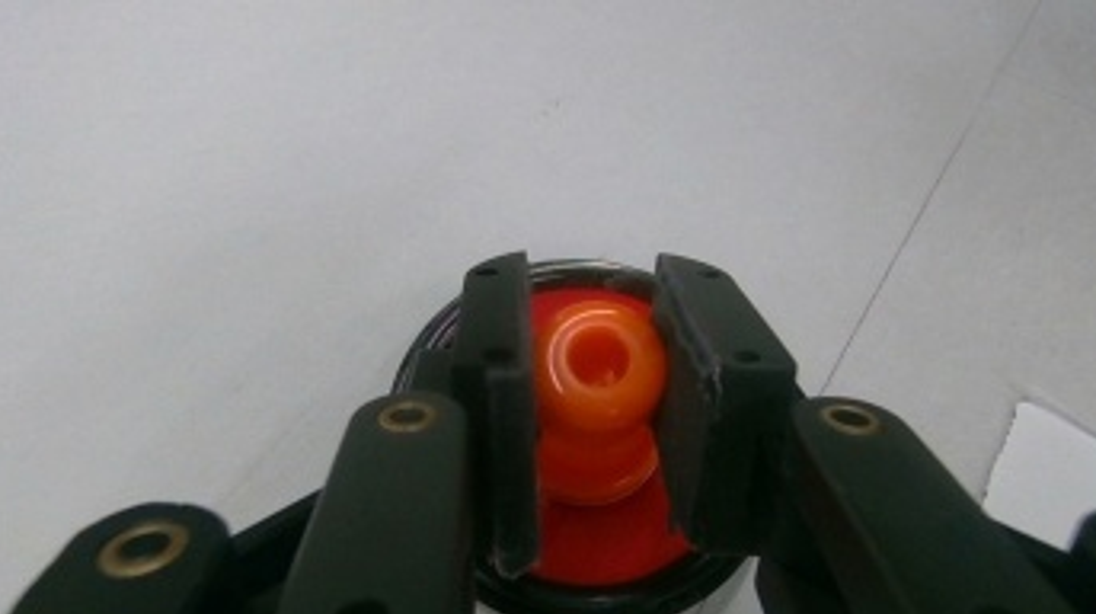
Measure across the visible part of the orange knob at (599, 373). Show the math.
True span ≈ 3.0 cm
Endpoints: (599, 302), (599, 503)
Span in the image = 503 − 302 = 201 px
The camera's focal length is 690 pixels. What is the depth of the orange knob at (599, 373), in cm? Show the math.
Distance from the camera = focal length × true span / span in the image = 690 × 3.0 / 201 = 10.3 cm
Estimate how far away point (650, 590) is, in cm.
10.6
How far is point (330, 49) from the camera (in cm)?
17.4
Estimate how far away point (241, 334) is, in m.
0.137
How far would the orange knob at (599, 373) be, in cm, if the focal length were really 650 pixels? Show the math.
Distance from the camera = focal length × true span / span in the image = 650 × 3.0 / 201 = 9.7 cm
